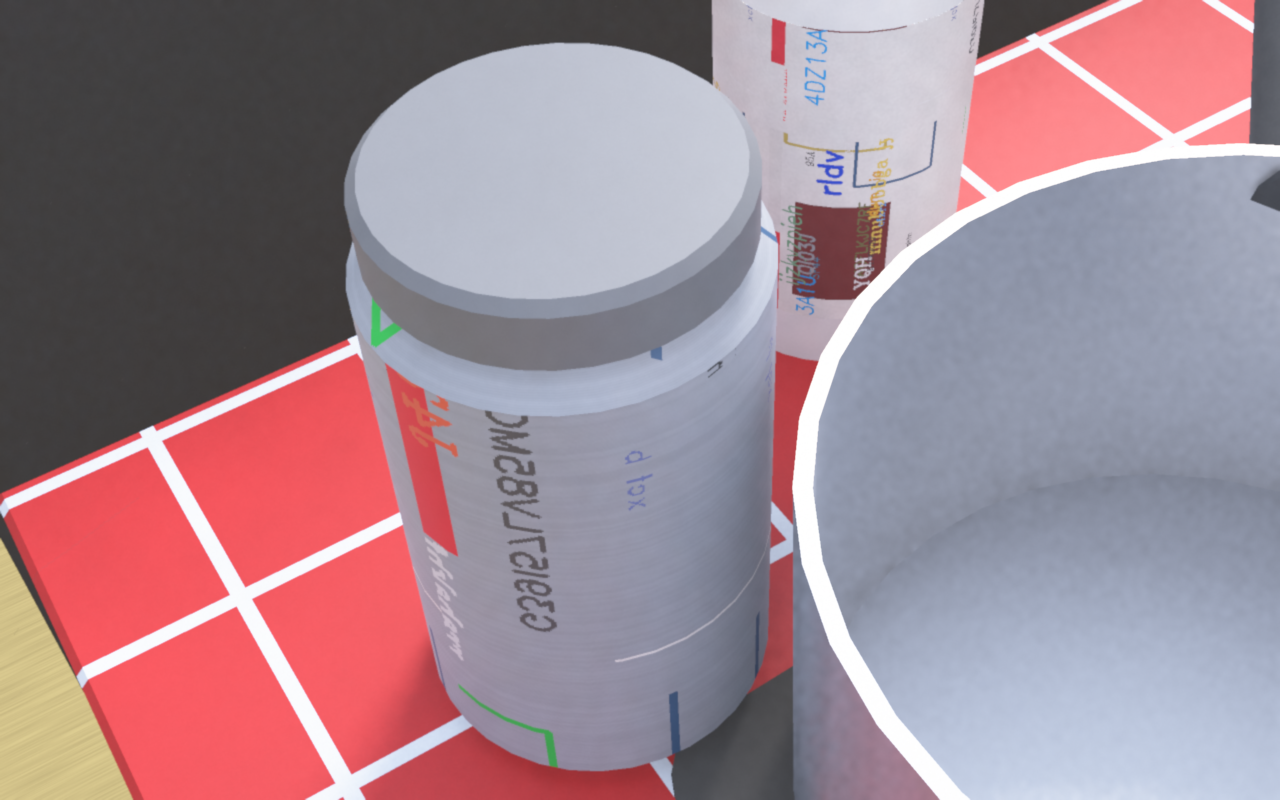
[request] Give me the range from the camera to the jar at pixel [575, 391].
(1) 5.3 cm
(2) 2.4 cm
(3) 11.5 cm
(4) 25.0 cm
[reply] 4
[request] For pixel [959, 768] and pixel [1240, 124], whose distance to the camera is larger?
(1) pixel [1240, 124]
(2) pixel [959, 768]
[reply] 1
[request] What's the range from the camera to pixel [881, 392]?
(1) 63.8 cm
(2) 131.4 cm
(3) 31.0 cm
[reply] 3
